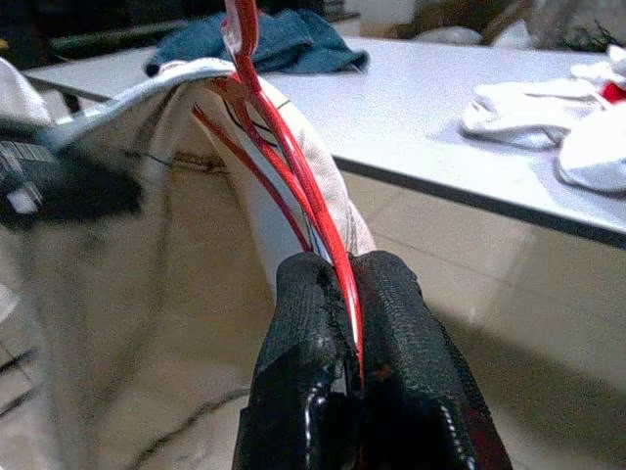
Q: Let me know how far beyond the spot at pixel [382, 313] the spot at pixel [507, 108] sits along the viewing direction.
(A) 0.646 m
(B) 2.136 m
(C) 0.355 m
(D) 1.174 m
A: (C) 0.355 m
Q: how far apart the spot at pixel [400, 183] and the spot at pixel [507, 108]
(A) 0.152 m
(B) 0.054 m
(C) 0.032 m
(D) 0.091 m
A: (A) 0.152 m
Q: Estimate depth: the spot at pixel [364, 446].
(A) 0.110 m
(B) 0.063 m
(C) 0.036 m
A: (B) 0.063 m
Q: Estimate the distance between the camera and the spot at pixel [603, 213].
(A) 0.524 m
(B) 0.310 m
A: (B) 0.310 m
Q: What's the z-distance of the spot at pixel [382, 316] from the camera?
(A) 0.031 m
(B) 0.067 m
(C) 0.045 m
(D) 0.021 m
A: (B) 0.067 m
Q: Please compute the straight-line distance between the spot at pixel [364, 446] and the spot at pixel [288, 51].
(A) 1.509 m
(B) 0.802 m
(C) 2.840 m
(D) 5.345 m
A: (B) 0.802 m
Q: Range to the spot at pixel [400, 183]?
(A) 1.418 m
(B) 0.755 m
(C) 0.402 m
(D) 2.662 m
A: (C) 0.402 m
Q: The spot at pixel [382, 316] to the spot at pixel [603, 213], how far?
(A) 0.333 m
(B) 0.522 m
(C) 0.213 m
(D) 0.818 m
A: (A) 0.333 m
